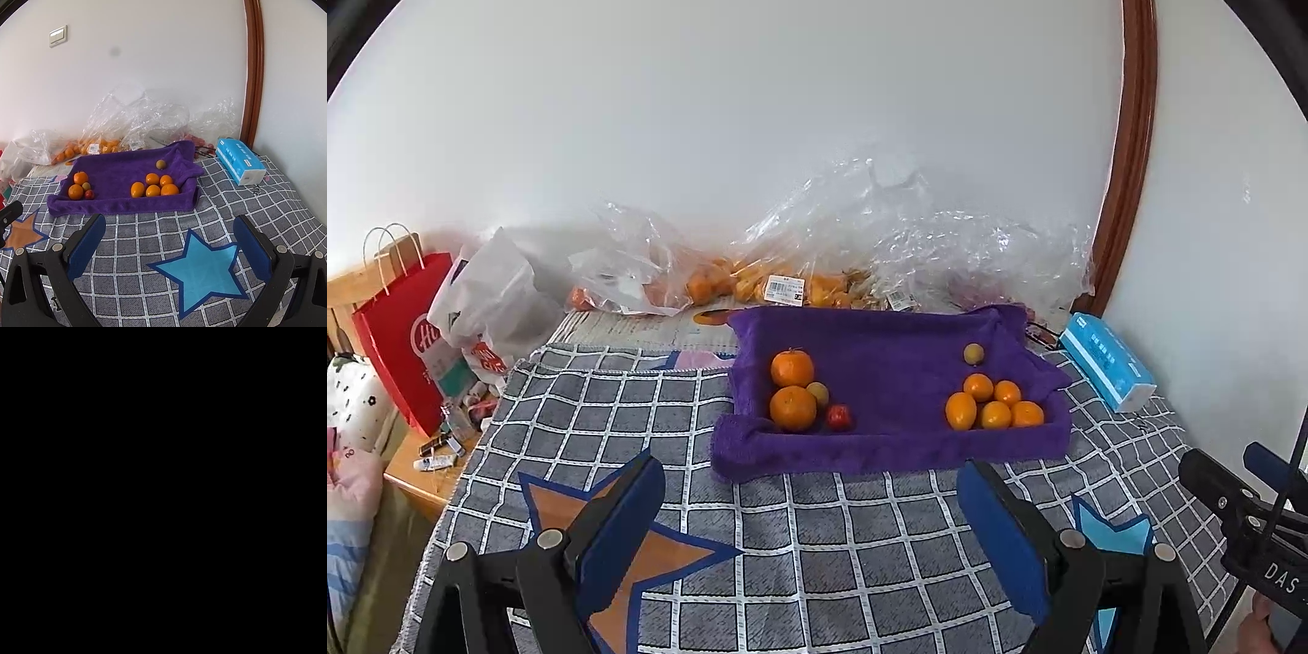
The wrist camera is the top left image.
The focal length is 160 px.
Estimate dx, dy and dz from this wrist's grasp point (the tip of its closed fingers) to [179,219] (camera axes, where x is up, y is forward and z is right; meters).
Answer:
(-0.073, 0.177, 0.027)

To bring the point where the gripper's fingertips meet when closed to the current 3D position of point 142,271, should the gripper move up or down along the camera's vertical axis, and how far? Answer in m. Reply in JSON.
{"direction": "down", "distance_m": 0.131}

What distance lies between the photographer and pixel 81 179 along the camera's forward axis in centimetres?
37.4

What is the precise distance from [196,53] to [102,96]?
1.308 feet

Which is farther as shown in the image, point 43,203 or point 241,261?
point 43,203

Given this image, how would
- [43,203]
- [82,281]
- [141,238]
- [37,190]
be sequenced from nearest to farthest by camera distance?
1. [82,281]
2. [141,238]
3. [43,203]
4. [37,190]

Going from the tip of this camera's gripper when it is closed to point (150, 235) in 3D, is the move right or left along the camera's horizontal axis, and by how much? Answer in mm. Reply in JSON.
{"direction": "left", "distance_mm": 33}

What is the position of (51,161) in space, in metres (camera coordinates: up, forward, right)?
(0.014, 0.450, -0.401)

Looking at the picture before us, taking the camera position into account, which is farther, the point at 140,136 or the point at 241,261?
the point at 140,136

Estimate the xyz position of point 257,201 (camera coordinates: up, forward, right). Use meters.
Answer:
(-0.091, 0.314, 0.224)

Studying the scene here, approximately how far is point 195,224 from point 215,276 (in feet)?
0.380

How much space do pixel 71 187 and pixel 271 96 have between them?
73.8cm

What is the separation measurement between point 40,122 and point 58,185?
381 mm

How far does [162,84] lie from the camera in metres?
0.536

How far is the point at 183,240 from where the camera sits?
260 mm

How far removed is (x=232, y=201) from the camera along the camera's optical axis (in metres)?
0.318

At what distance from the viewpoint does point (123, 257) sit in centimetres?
23.1

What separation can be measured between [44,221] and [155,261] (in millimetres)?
288

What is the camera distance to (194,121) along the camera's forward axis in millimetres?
560

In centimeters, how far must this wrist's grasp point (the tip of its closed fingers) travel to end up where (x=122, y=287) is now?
17.7

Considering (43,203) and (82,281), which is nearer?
(82,281)

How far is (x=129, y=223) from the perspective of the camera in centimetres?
30.3

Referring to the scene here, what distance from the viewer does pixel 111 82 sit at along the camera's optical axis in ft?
1.669

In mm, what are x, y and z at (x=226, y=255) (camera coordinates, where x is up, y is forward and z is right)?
(-160, 221, 110)

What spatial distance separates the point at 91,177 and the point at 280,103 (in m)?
0.691

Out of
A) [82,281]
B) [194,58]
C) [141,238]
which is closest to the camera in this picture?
[82,281]

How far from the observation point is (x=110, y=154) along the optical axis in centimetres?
47.3
